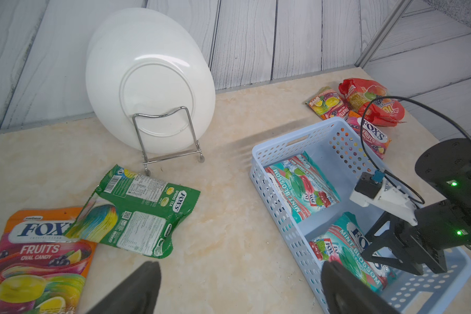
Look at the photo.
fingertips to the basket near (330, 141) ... 17in.
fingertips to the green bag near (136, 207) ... 11in.
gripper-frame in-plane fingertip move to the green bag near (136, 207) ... Left: 7in; down: 4in.
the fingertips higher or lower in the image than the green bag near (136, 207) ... Lower.
